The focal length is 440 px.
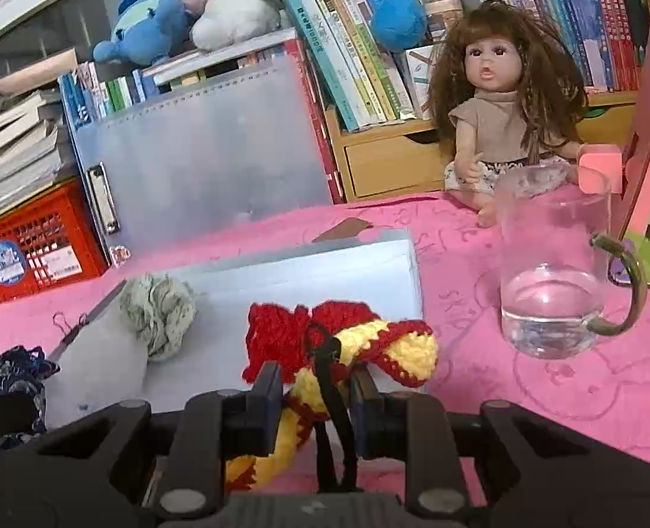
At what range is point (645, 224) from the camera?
0.26 meters

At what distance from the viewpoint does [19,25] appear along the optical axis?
67.2 cm

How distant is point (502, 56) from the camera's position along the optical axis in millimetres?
419

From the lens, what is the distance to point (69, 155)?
1.783 ft

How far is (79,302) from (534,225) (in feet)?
1.74

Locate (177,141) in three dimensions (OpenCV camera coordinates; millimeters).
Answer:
(-195, -163, 550)

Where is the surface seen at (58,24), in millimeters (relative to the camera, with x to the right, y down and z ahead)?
(-551, -503, 700)

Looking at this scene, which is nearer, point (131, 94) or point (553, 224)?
point (553, 224)

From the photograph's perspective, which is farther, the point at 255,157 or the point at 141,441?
the point at 255,157

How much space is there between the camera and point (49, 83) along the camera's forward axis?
525 millimetres

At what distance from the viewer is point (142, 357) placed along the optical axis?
0.30m

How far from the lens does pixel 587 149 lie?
304mm

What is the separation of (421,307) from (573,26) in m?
0.52

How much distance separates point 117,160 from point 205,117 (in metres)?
0.14

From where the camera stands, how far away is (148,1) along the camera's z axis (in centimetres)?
55.4

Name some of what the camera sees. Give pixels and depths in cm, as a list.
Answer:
- pouch (7, 381): 18.3 cm
- doll (504, 114): 44.9 cm

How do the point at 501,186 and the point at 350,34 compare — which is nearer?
the point at 501,186

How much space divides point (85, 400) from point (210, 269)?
0.608ft
